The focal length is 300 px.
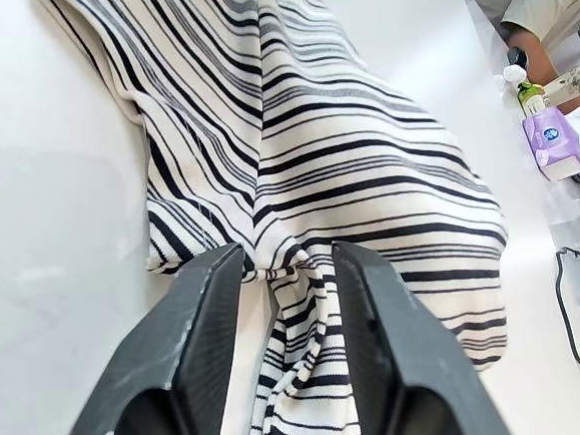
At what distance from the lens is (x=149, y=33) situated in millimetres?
149

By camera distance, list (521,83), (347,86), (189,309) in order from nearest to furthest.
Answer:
(189,309) < (347,86) < (521,83)

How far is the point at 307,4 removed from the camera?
226 mm

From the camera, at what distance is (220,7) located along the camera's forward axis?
18.3 cm

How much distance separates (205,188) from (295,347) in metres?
0.080

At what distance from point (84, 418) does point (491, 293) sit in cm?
14.2

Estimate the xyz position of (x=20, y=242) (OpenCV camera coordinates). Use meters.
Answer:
(-0.082, 0.007, 0.092)

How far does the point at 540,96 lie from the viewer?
0.710m

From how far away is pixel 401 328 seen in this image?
6.0 cm

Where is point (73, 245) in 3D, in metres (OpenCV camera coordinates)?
(-0.071, 0.009, 0.100)

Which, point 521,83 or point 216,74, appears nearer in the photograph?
point 216,74

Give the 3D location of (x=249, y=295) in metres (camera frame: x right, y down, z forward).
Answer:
(-0.018, 0.035, 0.136)

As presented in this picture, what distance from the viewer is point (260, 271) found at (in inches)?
5.30

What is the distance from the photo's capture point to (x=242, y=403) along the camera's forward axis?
117 mm

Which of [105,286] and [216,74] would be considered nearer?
[105,286]

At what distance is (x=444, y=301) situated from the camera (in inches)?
4.83

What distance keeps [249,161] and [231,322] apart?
8.7cm

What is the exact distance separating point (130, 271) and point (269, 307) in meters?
0.061

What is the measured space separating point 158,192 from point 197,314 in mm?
76

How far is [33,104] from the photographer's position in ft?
0.356

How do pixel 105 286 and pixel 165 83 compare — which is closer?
pixel 105 286

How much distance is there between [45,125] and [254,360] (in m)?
0.118

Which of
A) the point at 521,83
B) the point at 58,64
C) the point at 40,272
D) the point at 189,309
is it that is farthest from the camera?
the point at 521,83
